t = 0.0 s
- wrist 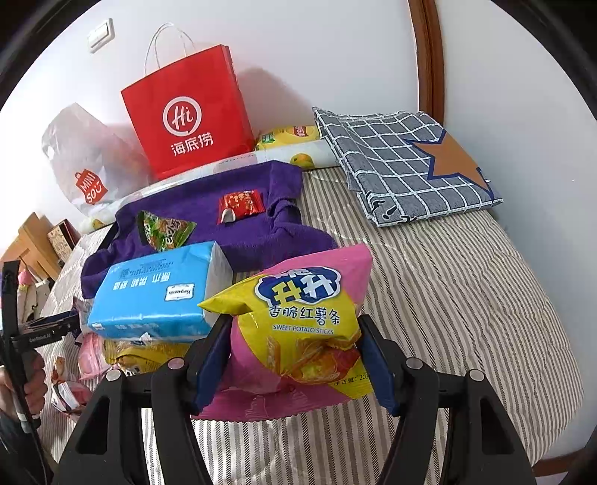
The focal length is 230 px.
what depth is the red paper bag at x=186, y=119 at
13.5 inches.
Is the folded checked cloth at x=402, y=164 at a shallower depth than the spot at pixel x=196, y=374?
Nope.
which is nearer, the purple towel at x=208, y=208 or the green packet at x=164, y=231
The green packet.
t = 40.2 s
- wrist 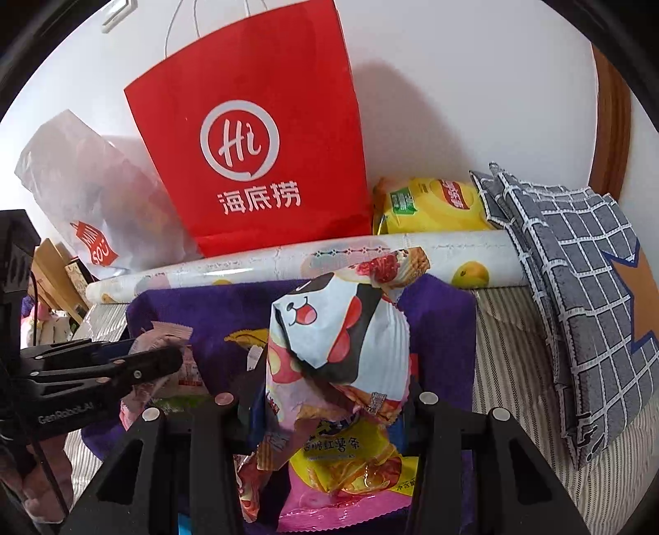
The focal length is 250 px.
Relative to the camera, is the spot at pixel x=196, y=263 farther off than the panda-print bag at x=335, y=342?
Yep.
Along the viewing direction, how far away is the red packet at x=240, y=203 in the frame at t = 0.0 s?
12.1 inches.
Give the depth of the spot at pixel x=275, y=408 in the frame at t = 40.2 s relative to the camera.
3.0 inches.
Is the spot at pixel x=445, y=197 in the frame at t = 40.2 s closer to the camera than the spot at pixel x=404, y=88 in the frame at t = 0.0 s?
Yep.
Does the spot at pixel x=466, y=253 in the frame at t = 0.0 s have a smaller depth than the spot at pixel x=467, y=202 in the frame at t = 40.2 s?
Yep.
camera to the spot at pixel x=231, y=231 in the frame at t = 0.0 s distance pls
11.7 inches.
